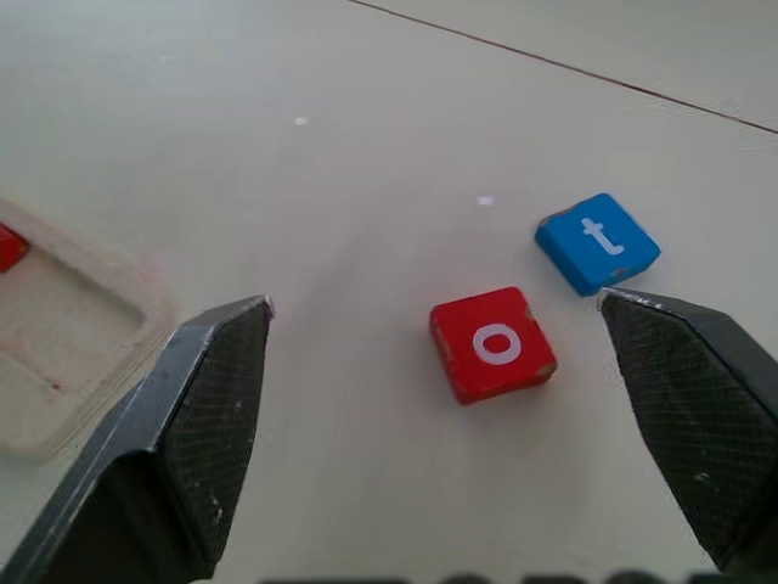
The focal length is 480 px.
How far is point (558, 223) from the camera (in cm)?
16.9
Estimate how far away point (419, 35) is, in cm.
25.3
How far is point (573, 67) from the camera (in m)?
0.233
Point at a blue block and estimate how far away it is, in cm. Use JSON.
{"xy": [592, 240], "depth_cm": 16.5}
